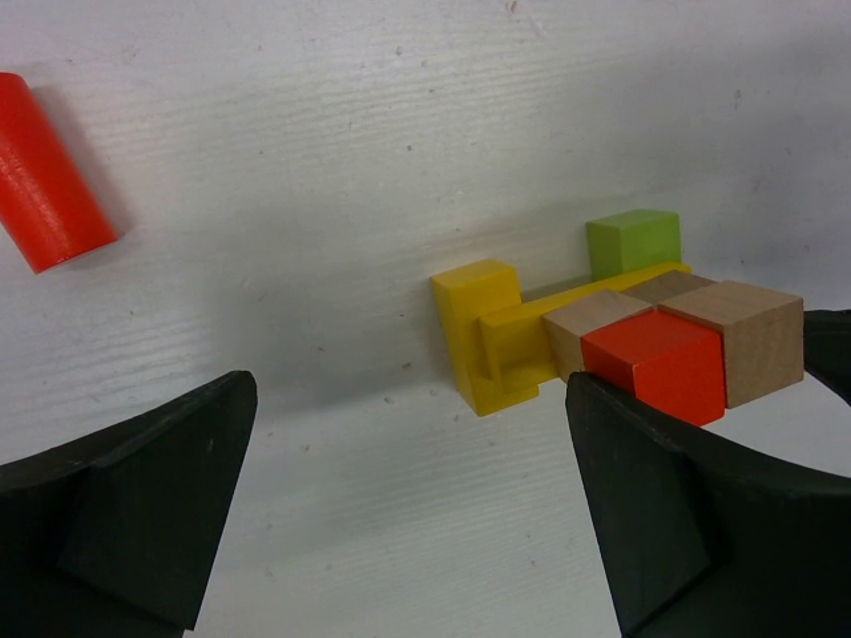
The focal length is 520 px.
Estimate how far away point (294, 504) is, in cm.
20.6
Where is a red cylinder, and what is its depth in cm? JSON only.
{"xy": [51, 215], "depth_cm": 14.5}
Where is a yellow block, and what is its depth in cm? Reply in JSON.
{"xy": [519, 352], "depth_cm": 17.2}
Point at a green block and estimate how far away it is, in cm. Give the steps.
Location: (633, 239)
Endpoints: (589, 251), (678, 230)
Apparent size = sqrt((678 - 589)^2 + (251 - 230)^2) = 91 px
Actual size ≈ 3.3 cm
Depth = focal length * actual size / apparent size = 520 * 3.3 / 91 = 18.9 cm
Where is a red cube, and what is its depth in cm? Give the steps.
Location: (657, 355)
Endpoints: (594, 332), (724, 386)
Apparent size = sqrt((724 - 594)^2 + (386 - 332)^2) = 141 px
Actual size ≈ 3.7 cm
Depth = focal length * actual size / apparent size = 520 * 3.7 / 141 = 13.6 cm
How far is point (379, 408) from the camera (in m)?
0.206
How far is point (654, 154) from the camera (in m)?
0.212
